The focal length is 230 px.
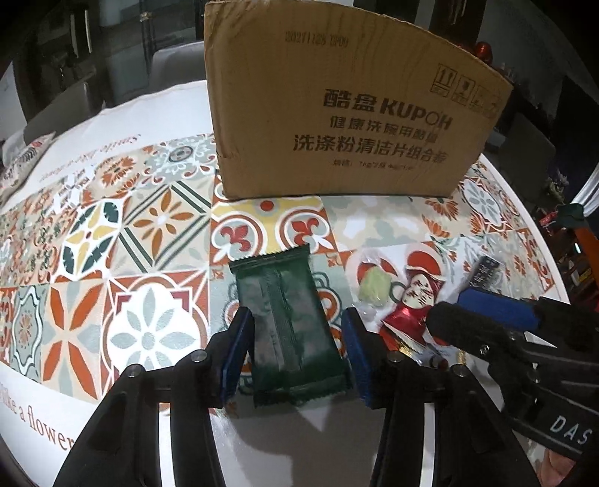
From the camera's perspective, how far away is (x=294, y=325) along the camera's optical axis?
0.401 ft

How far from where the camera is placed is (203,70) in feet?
1.267

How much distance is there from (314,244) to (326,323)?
2.38 inches

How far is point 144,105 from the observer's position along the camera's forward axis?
0.320 m

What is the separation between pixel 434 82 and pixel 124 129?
424 mm

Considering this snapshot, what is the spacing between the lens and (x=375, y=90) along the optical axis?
0.350ft

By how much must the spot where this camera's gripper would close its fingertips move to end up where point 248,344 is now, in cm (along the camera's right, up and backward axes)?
(-2.4, -1.0, 2.3)

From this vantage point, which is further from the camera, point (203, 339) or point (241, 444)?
point (203, 339)

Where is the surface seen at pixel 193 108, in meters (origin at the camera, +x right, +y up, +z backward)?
(-0.168, 0.238, -0.290)

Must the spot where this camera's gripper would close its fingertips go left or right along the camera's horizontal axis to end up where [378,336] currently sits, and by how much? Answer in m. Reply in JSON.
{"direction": "right", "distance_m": 0.036}

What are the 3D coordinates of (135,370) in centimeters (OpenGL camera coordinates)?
(-6.2, -4.4, -6.4)

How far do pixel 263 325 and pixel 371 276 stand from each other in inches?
2.92

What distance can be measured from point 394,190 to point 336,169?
0.216ft

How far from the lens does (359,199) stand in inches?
7.58

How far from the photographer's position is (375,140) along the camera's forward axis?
0.462 ft

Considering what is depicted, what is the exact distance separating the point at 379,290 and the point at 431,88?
5.50 inches

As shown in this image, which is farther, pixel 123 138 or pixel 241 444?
pixel 123 138

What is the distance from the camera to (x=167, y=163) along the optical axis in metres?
0.207

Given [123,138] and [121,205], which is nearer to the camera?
[121,205]

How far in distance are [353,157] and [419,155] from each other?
0.189 ft

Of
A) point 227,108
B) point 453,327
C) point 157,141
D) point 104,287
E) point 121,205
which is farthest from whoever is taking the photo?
point 157,141

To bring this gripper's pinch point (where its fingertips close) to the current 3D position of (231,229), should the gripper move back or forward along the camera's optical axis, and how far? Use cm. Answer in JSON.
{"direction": "forward", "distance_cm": 3.6}

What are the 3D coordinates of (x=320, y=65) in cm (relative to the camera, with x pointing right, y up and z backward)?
(1.3, 10.1, -9.2)

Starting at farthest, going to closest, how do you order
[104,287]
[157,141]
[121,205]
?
[157,141], [121,205], [104,287]

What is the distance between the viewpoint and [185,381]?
0.063 m

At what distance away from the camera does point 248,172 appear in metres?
0.155

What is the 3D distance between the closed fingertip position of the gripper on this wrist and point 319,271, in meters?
0.037
